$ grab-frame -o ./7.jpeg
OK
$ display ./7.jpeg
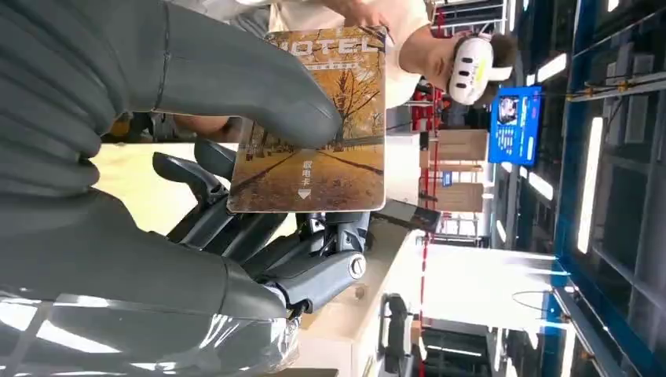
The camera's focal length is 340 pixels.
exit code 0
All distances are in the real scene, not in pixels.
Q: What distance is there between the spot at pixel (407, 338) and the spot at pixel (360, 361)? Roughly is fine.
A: 28 cm
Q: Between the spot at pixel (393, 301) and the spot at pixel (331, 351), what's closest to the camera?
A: the spot at pixel (331, 351)
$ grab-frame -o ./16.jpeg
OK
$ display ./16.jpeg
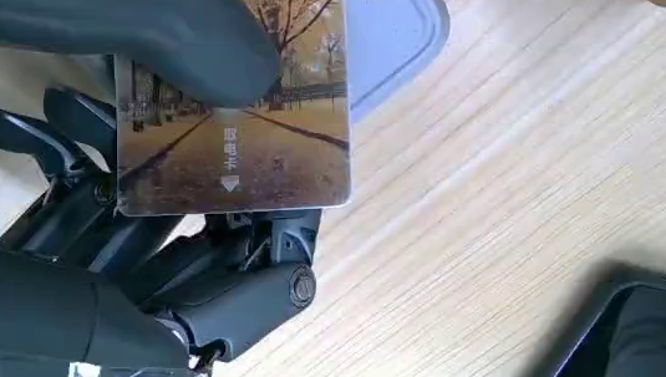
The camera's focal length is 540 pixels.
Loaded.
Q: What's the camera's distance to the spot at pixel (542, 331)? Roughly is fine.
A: 27 cm
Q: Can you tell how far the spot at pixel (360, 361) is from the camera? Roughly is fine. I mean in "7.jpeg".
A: 71 cm
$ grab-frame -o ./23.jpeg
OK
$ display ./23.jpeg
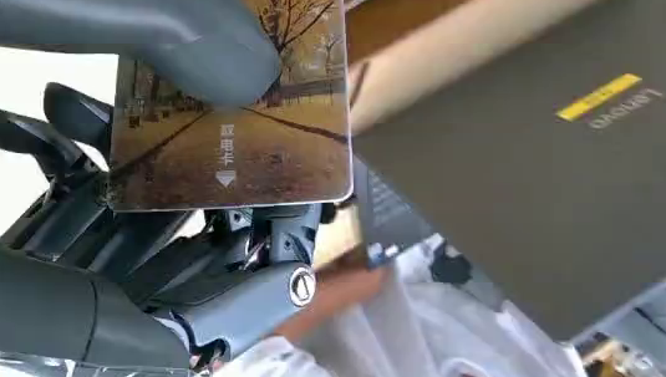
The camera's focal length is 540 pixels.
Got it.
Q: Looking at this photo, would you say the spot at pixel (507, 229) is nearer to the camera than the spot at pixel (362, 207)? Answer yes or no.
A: yes
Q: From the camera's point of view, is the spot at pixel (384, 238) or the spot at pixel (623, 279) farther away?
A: the spot at pixel (384, 238)
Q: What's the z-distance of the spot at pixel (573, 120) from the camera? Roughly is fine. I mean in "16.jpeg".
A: 22 cm
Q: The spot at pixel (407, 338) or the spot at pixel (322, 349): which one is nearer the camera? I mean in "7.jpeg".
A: the spot at pixel (322, 349)
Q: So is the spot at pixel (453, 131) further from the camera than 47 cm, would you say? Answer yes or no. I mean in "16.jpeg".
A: no
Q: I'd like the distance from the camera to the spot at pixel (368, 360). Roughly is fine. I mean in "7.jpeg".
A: 78 cm
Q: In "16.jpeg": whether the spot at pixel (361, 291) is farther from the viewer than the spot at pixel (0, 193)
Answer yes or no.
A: yes
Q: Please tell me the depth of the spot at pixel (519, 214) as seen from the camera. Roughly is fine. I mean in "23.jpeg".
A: 39 cm
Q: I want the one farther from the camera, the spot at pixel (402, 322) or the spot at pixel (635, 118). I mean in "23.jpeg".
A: the spot at pixel (402, 322)
